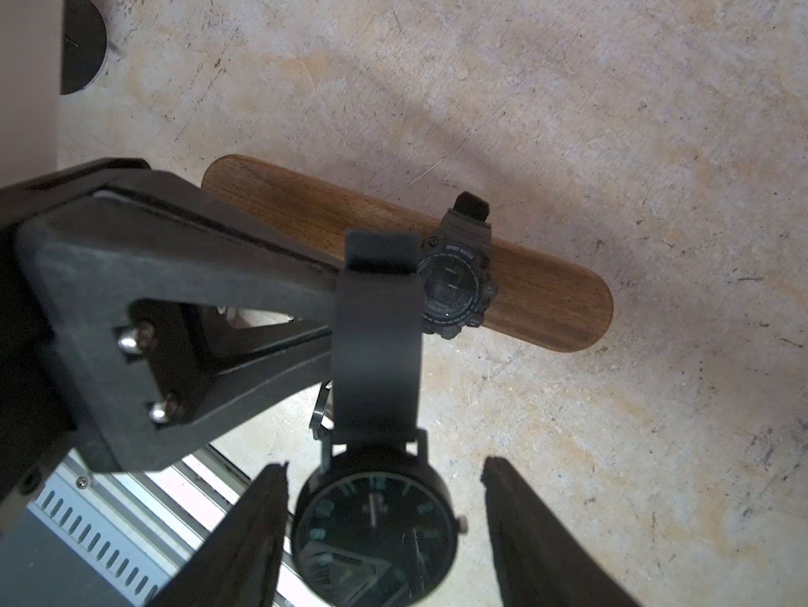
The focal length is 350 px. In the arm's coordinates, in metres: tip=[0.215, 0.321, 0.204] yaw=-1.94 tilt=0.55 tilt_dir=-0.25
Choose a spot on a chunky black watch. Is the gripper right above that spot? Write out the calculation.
Chunky black watch: pixel (373, 539)
Going straight down, the gripper lands at: (384, 490)
Gap right in the picture ≈ -0.002 m
Gap up in the picture ≈ -0.008 m
Picture right, in the arm's axes = (cos(yaw), sin(yaw)) = (cos(-1.94), sin(-1.94)) = (-0.361, -0.933)
Picture up, in the arm's axes = (-sin(yaw), cos(yaw)) = (0.933, -0.361)
Move = gap right × picture right + gap up × picture up = -0.002 × (-0.361, -0.933) + (-0.008) × (0.933, -0.361) = (-0.007, 0.005) m
Target = tip + move = (0.215, 0.321) + (-0.007, 0.005) = (0.208, 0.326) m
Distance to move = √((-0.007)² + 0.005²) = 0.009 m
Lined up (within 0.02 m)? 0.009 < 0.02, so yes
